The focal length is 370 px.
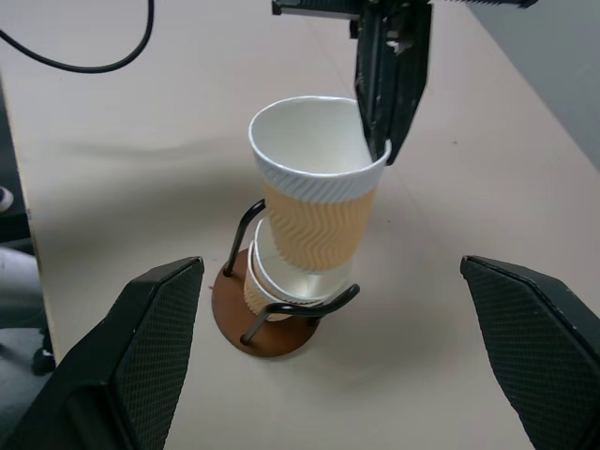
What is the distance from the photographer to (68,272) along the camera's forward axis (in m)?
0.32

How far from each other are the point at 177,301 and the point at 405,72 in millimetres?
135

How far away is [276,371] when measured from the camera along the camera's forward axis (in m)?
0.32

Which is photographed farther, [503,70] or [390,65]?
[503,70]

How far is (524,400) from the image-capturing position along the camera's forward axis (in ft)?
0.25

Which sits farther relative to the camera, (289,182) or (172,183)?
(172,183)

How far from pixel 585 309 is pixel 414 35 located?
130 millimetres

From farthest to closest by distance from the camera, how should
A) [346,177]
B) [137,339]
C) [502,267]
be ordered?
1. [346,177]
2. [502,267]
3. [137,339]

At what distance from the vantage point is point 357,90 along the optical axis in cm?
16.7

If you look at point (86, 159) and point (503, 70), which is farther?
point (503, 70)

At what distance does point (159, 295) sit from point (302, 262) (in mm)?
152

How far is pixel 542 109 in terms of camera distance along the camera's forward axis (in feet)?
2.09

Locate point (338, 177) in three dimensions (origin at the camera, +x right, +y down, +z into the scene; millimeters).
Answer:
(19, -20, 158)

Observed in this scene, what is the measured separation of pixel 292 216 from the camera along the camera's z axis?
7.46 inches

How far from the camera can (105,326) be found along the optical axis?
0.07 m

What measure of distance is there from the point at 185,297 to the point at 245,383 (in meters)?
0.25

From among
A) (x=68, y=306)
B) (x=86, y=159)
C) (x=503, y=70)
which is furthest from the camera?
(x=503, y=70)

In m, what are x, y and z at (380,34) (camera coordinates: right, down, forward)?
(0.036, -0.081, 0.156)

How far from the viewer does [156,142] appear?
0.40 metres

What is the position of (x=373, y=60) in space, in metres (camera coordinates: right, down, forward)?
(0.034, -0.070, 0.157)

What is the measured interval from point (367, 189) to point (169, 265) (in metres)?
0.11

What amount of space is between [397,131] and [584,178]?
1.879 ft

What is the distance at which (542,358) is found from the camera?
0.07 m
